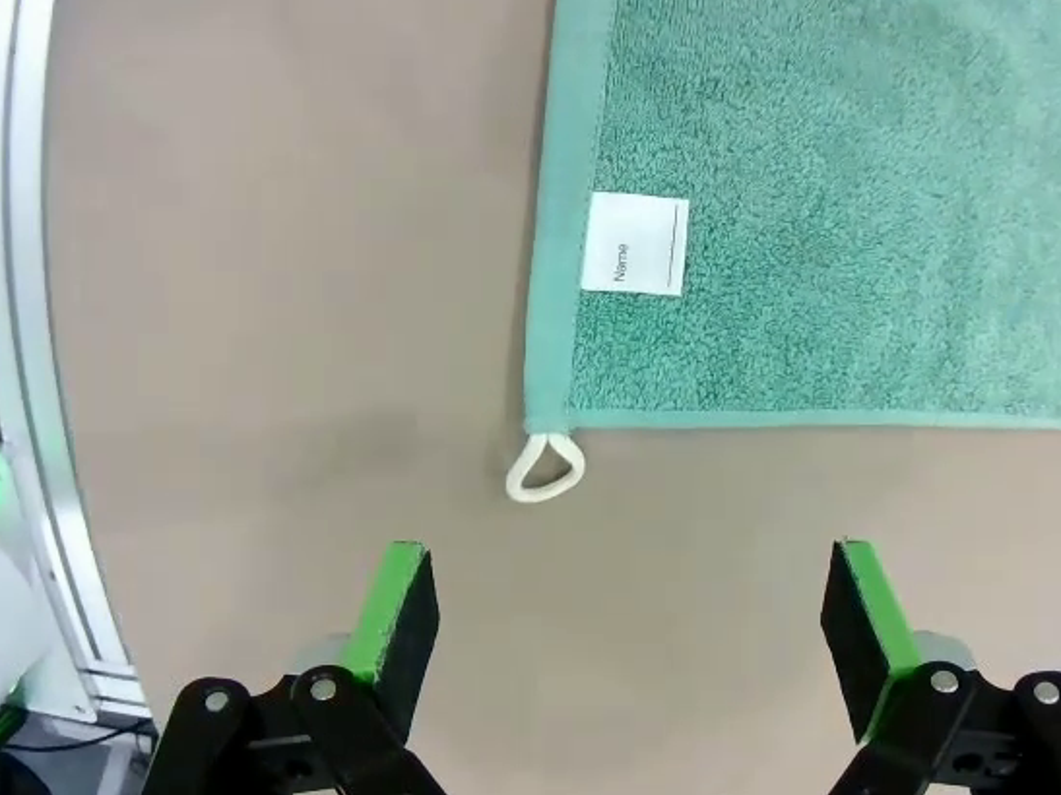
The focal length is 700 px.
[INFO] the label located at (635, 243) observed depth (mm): 227
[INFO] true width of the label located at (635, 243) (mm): 33
